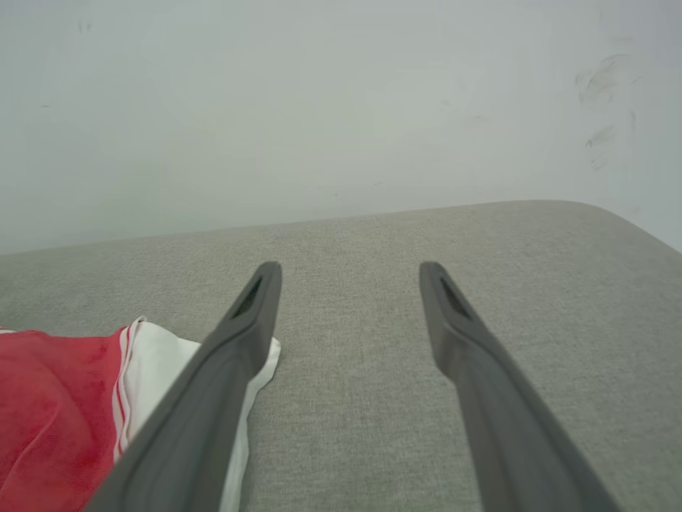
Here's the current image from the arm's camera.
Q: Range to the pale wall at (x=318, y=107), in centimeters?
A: 51.3 centimeters
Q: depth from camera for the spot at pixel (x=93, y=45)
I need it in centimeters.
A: 46.5 centimeters
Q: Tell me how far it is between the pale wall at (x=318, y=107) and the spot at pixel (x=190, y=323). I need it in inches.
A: 14.8 inches
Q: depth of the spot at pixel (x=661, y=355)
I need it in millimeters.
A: 213 millimeters
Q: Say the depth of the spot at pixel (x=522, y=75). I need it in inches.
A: 19.5 inches
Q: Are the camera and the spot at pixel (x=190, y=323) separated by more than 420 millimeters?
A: no
